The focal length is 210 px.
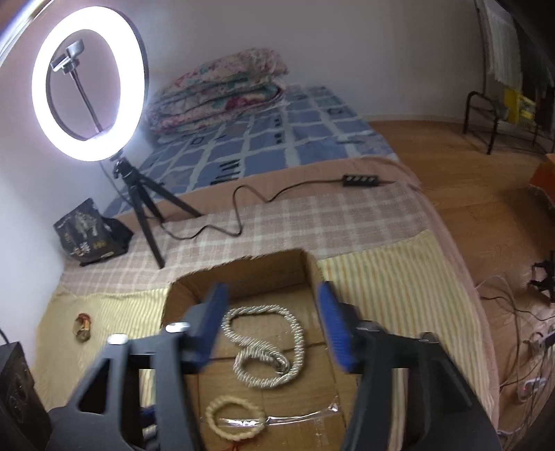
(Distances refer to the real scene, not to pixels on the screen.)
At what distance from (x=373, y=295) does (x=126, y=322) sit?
0.376 metres

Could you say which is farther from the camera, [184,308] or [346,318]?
[184,308]

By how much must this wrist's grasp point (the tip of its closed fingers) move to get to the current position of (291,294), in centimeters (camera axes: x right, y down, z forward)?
(2.1, 3.9, 11.9)

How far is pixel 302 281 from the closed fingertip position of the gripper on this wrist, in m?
0.128

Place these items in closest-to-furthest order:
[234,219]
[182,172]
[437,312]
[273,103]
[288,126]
[437,312] → [234,219] → [182,172] → [288,126] → [273,103]

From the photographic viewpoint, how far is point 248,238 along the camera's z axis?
13.45 inches

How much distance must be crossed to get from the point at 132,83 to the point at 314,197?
33.3 cm

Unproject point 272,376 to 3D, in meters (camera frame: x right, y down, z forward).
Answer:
(-0.001, 0.155, 0.188)

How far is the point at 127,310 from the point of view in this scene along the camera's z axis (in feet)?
0.954

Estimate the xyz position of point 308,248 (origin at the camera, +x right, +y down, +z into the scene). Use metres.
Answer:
(0.050, 0.026, 0.299)

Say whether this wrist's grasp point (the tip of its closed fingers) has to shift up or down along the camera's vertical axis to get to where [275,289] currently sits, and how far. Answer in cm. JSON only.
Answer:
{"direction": "down", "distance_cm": 3.5}

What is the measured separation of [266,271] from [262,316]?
0.179 ft

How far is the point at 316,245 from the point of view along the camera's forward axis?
0.299 metres

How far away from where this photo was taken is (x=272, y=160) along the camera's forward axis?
20.91 inches

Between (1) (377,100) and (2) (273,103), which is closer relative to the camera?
(2) (273,103)

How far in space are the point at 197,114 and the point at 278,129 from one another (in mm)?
471

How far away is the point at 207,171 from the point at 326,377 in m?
0.575

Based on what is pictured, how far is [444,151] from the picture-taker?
2.980 feet

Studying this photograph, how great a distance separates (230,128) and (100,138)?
0.679 m

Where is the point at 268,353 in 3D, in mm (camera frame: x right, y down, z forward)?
(-5, 130, 201)

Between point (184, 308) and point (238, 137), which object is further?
point (238, 137)

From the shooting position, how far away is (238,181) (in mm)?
461

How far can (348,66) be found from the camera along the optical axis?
1.031m

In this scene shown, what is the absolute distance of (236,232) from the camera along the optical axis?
1.169 ft

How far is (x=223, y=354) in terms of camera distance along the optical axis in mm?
214

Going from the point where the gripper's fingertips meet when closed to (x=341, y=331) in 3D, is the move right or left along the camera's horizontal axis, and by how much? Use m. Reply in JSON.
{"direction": "right", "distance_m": 0.025}

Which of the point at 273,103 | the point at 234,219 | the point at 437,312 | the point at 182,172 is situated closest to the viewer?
the point at 437,312
